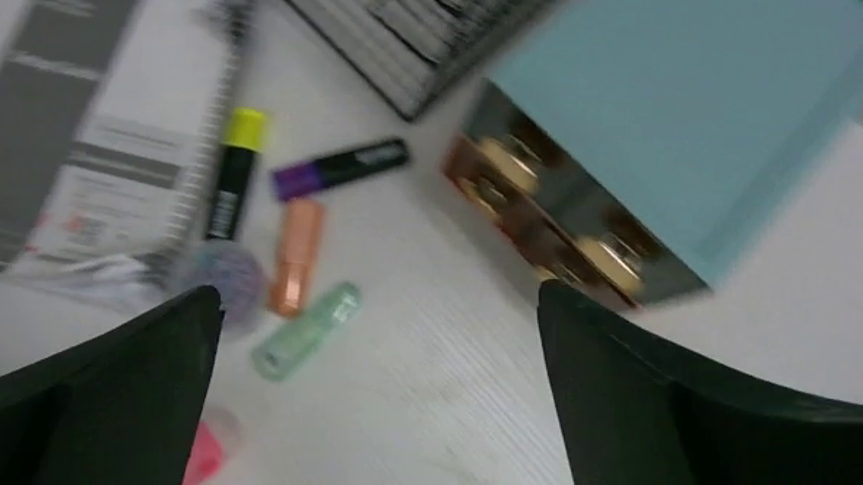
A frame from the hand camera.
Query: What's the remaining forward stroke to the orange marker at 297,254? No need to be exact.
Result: 16 centimeters more.
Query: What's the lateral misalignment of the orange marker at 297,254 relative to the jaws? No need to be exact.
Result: Maybe 7 centimeters left.
